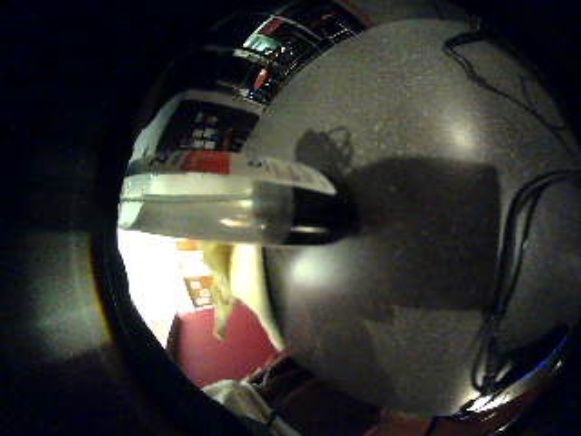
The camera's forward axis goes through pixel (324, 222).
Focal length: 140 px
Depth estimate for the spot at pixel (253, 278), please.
approximately 218 millimeters
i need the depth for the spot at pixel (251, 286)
approximately 217 millimeters
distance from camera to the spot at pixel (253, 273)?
approximately 219 millimeters
